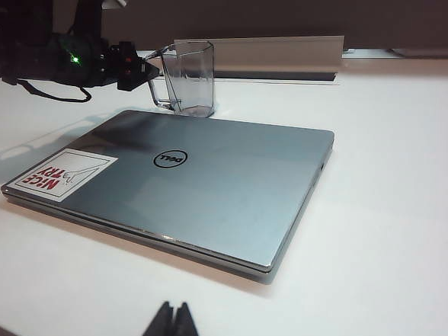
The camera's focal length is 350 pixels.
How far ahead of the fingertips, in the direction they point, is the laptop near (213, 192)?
8.8 inches
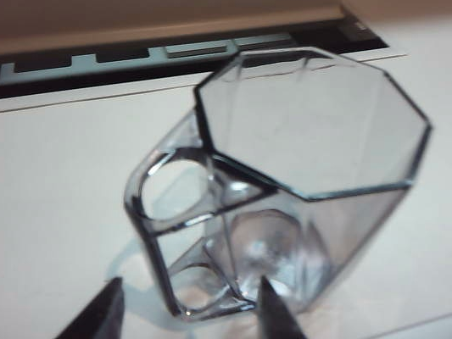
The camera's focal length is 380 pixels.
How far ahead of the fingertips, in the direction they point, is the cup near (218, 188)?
1.0 inches
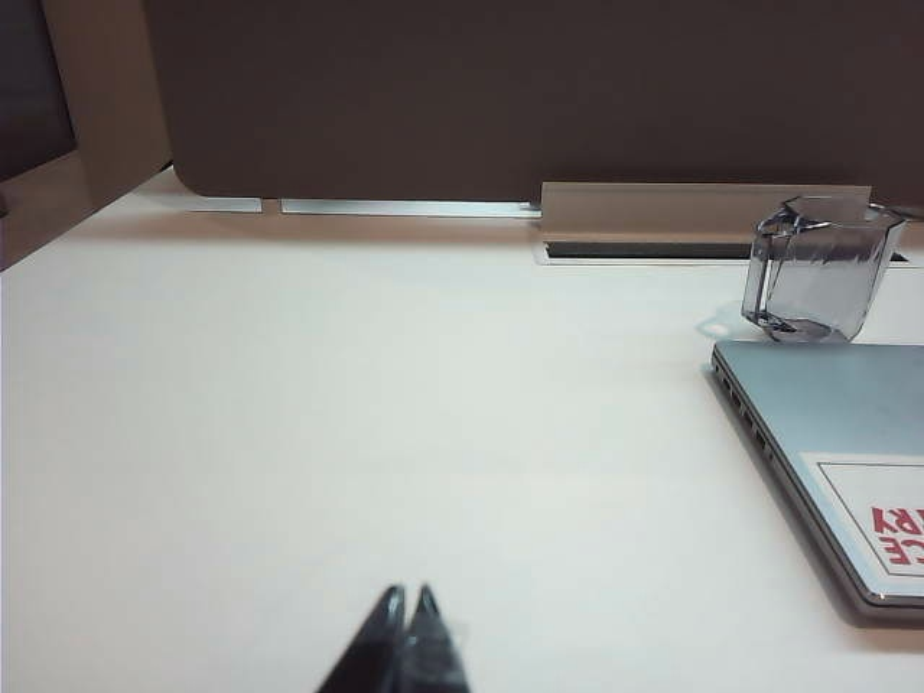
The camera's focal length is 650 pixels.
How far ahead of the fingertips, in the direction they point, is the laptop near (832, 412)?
10.5 inches
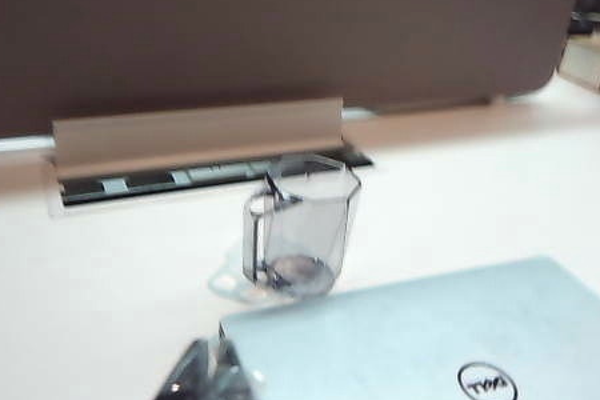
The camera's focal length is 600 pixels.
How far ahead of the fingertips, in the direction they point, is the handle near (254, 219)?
12.4 inches
